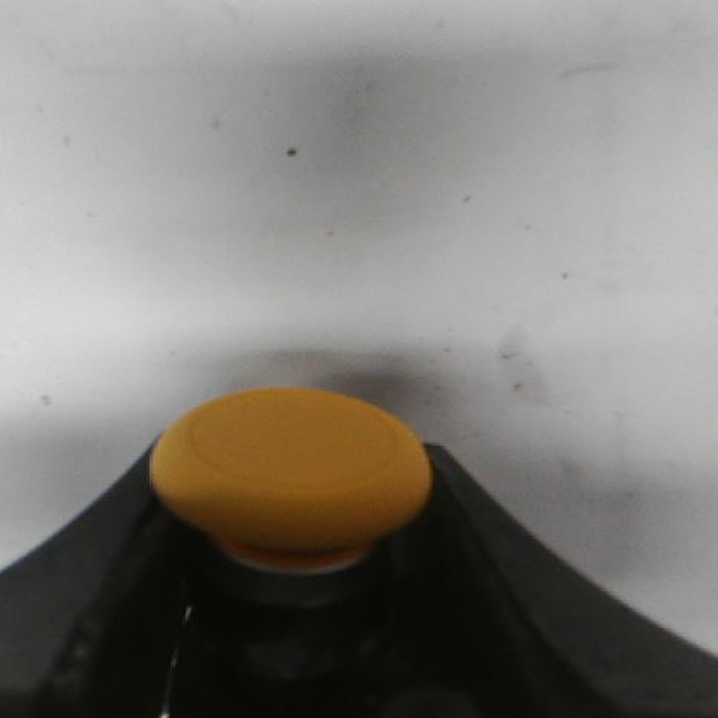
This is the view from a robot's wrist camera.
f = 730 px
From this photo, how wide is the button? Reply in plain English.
To grasp the button, the gripper must open about 3.9 cm.
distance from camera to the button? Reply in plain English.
The button is at a depth of 9.8 cm.
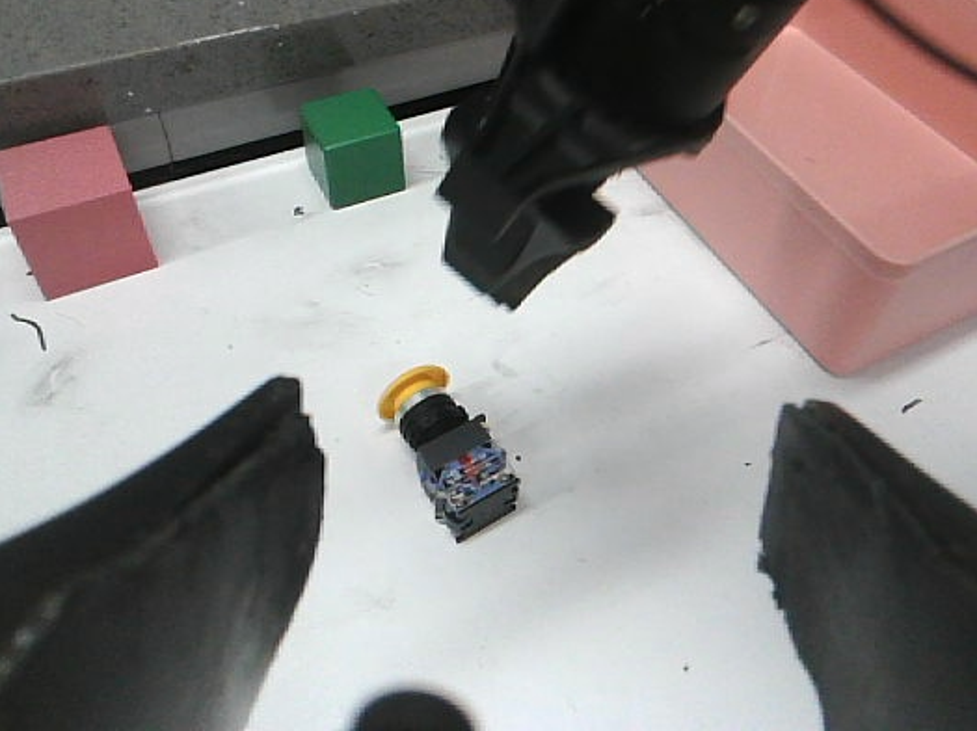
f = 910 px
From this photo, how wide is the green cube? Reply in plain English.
To grasp the green cube, the gripper must open about 6.0 cm.
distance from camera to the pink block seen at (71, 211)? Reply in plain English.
The pink block seen at (71, 211) is at a depth of 46.8 cm.
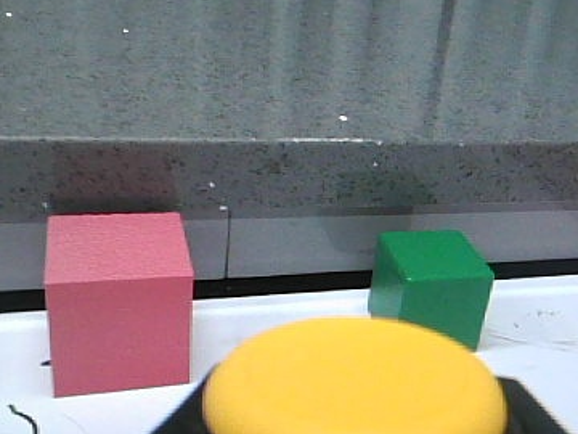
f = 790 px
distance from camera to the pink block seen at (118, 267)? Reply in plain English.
The pink block seen at (118, 267) is at a depth of 33.9 cm.
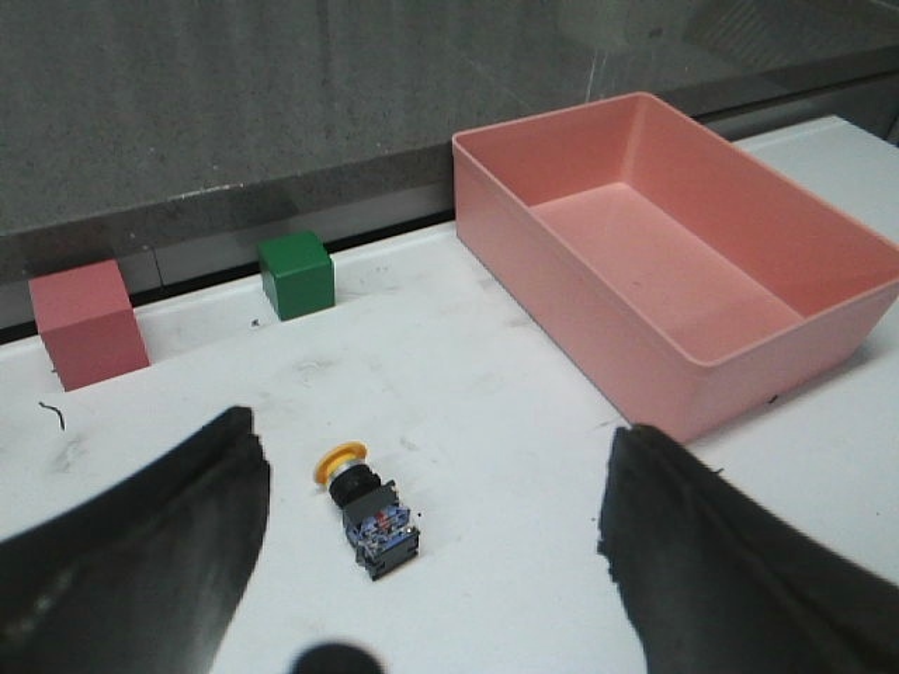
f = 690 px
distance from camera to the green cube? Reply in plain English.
The green cube is at a depth of 55.0 cm.
